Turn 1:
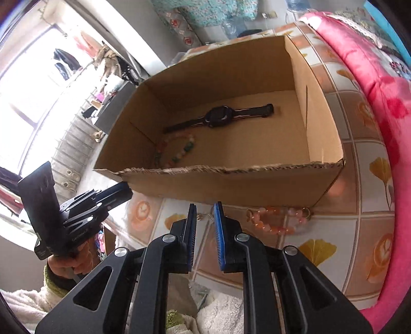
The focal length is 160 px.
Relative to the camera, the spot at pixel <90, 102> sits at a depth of 1.9 m.
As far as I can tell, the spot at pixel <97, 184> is 1.5 m from the camera.
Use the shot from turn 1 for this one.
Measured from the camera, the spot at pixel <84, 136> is 1.9 m away.
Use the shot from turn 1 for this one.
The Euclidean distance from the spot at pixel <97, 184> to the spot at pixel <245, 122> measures 1.8 m.
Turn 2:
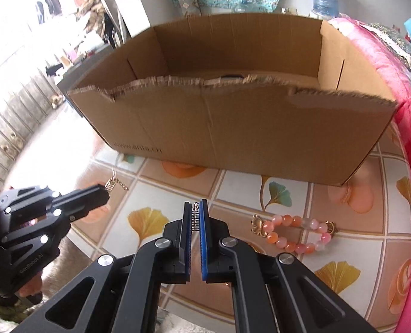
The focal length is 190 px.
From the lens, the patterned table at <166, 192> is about 0.2 m away.
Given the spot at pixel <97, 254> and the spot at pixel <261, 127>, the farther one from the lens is the spot at pixel <97, 254>.
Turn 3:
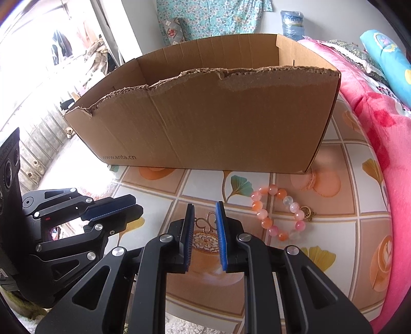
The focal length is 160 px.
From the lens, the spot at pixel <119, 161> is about 0.2 m away.
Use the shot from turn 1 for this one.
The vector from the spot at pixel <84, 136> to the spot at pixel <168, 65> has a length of 1.7 m.
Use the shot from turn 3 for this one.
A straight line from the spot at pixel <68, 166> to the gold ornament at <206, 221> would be 0.3 m long.
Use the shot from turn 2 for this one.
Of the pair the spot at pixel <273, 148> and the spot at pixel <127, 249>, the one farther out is the spot at pixel <127, 249>.
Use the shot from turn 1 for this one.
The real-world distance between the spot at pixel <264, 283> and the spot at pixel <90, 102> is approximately 2.9 m.
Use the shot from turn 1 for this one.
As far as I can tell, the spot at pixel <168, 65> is 1.5 m from the camera.
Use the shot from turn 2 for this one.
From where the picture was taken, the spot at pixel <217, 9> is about 1.4 m away.
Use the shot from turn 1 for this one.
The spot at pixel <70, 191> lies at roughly 1.7 m from the camera.
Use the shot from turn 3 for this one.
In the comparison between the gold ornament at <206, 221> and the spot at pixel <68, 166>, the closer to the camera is the gold ornament at <206, 221>.
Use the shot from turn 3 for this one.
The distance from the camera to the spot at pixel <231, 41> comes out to 0.2 m.
